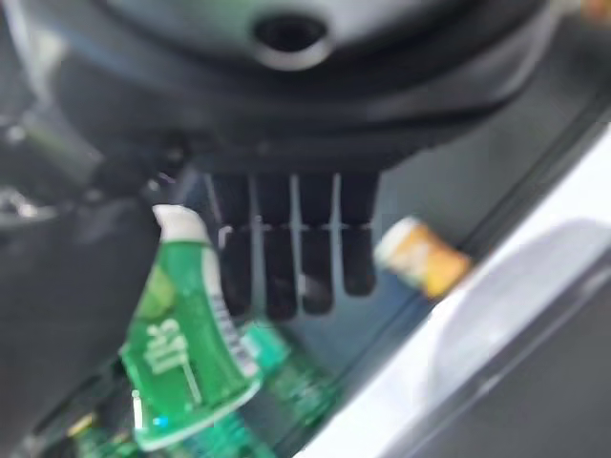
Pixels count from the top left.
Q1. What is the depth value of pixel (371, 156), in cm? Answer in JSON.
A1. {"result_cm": 7.1}

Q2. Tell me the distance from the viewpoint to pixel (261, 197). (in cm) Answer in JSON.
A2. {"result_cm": 10.6}

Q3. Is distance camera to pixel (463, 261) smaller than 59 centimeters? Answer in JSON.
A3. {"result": true}

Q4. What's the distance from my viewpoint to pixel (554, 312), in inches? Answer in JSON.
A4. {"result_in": 5.1}

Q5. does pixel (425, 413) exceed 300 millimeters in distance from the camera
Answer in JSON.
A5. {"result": false}

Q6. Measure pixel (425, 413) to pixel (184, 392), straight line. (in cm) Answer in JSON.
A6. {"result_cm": 12.2}

